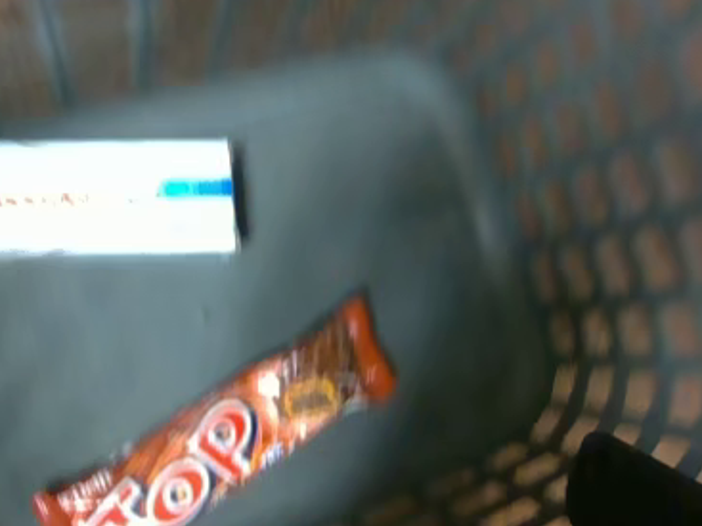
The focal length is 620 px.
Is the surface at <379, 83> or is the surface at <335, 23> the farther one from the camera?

surface at <379, 83>

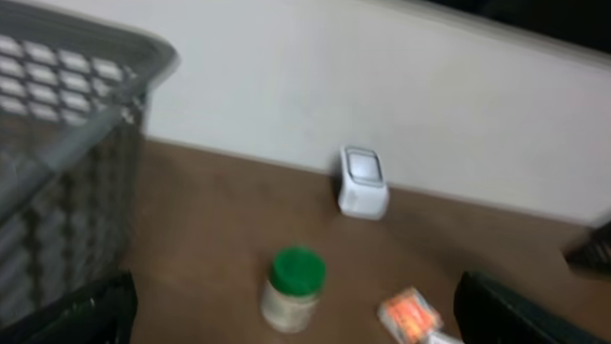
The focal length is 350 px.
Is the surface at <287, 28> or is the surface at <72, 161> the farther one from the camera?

surface at <287, 28>

